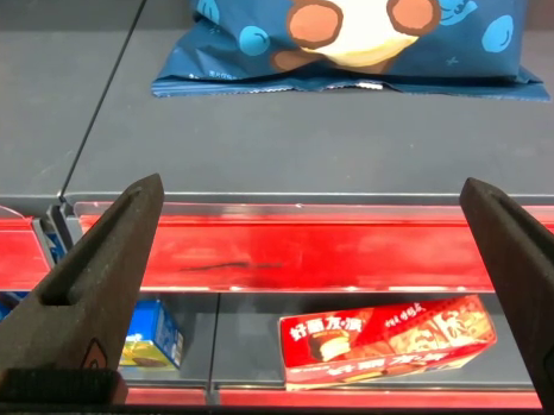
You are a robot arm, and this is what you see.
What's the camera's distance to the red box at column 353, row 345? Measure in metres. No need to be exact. 0.43
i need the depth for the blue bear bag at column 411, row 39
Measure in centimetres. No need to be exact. 18
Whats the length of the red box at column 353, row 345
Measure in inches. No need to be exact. 9
